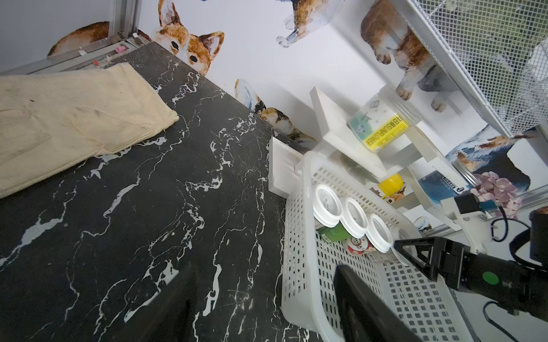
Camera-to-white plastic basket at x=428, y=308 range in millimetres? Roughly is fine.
355 mm

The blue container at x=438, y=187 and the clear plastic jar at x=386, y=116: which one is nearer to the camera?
the clear plastic jar

